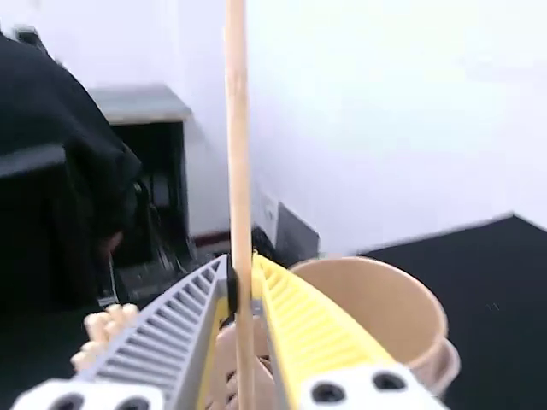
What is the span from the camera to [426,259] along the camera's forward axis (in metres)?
0.573

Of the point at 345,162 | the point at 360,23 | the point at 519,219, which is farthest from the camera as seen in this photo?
the point at 345,162

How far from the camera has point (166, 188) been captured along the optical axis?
167.7 centimetres

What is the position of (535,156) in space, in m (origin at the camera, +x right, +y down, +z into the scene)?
(0.456, -0.073, 0.655)

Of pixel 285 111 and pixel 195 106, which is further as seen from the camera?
pixel 195 106

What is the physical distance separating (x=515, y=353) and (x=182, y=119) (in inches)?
53.54

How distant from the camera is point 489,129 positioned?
71.5 centimetres

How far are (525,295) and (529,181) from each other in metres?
0.256

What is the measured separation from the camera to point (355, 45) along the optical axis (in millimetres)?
966

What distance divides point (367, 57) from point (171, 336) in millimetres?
970

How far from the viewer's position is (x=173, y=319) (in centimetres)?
9.5

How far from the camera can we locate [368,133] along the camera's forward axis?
99.1 centimetres

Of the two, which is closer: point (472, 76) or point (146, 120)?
point (472, 76)

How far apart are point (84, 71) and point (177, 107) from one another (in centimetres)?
40.0

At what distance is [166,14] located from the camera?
1.591 meters

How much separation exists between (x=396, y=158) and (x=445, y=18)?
12.22 inches

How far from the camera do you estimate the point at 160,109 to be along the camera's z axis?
1478 millimetres

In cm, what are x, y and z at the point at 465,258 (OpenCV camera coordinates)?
(30.0, 8.7, 58.2)

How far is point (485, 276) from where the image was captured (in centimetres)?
54.1

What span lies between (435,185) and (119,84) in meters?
1.312

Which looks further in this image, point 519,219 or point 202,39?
point 202,39

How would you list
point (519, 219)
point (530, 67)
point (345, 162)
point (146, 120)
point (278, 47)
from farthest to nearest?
point (146, 120)
point (278, 47)
point (345, 162)
point (519, 219)
point (530, 67)

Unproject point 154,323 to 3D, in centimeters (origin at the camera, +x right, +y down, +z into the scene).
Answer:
(-2.6, 3.0, 9.3)
